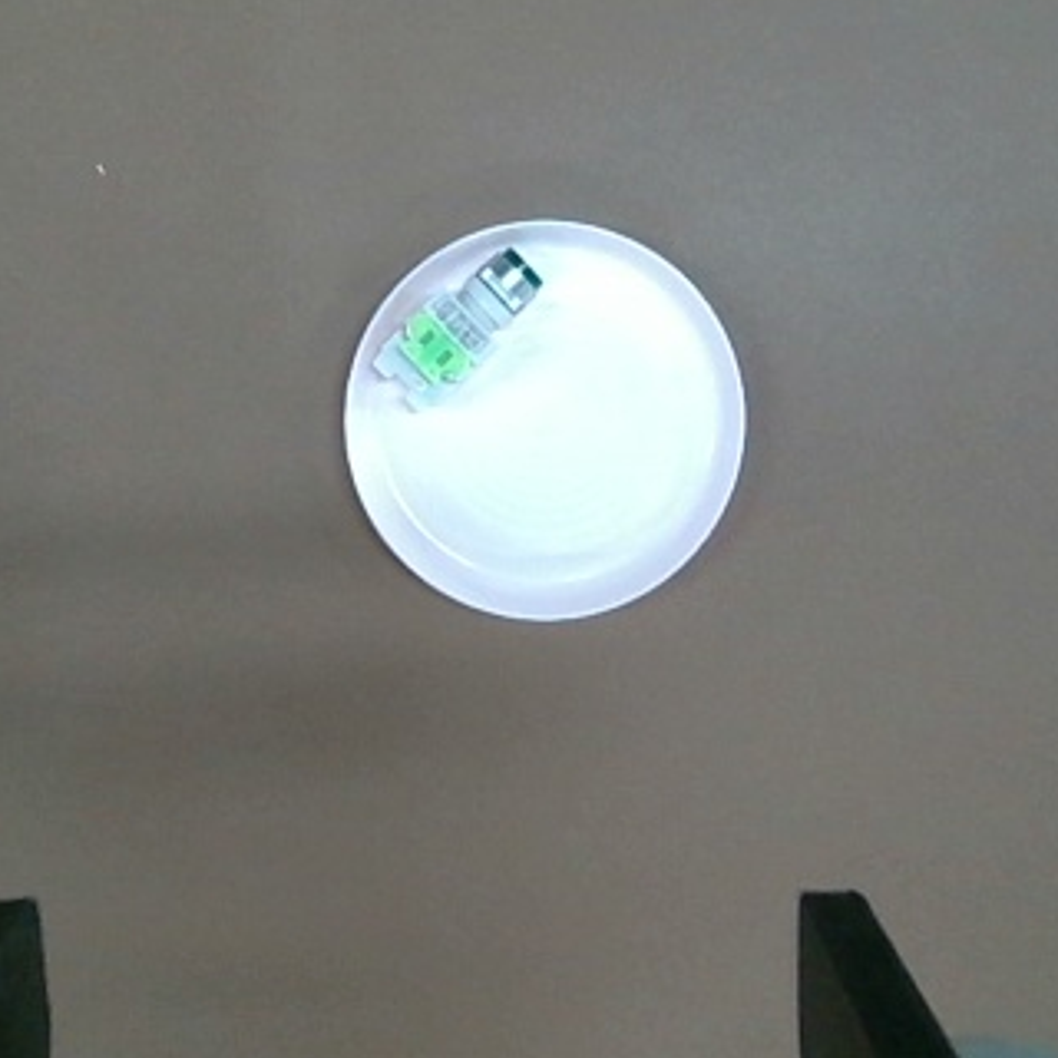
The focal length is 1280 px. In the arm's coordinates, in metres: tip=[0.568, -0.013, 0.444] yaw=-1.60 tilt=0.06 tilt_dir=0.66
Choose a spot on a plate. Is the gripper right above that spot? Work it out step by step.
Plate: pixel (570, 481)
Spot straight below the gripper: (514, 517)
Error right in the picture ≈ 0.027 m
Error up in the picture ≈ 0.017 m
Picture right, in the arm's axes = (cos(yaw), sin(yaw)) = (cos(-1.60), sin(-1.60)) = (-0.029, -1.000)
Picture up, in the arm's axes = (-sin(yaw), cos(yaw)) = (1.000, -0.029)
Move = error right × picture right + error up × picture up = 0.027 × (-0.029, -1.000) + 0.017 × (1.000, -0.029) = (0.016, -0.027) m
New position = tip + move = (0.568, -0.013) + (0.016, -0.027) = (0.584, -0.040) m
Length of the move = √(0.016² + (-0.027)²) = 0.031 m
Lined up (within 0.02 m)? 0.031 ≥ 0.02, so no
